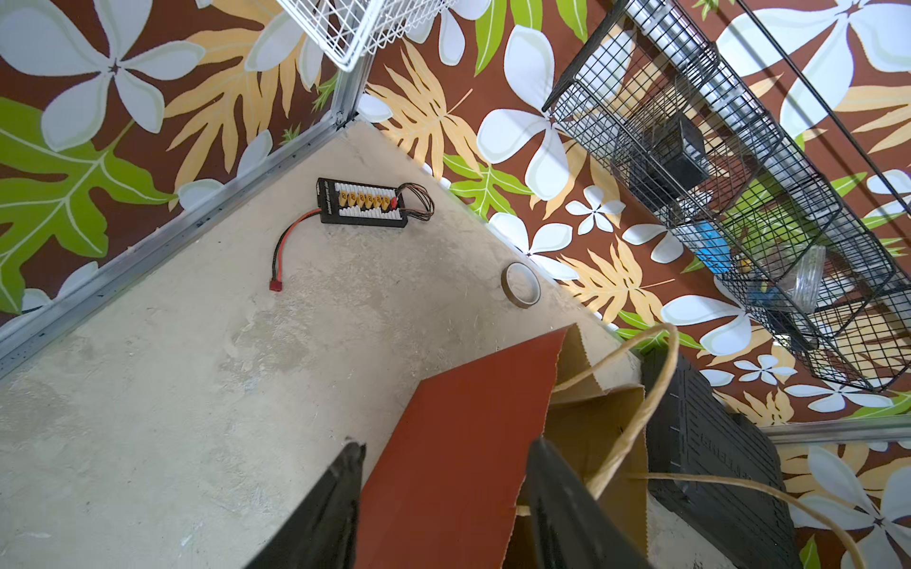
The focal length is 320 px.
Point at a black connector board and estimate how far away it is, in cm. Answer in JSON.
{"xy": [352, 202], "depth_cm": 50.0}
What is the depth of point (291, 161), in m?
0.51
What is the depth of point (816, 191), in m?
0.41
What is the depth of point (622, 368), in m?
0.69
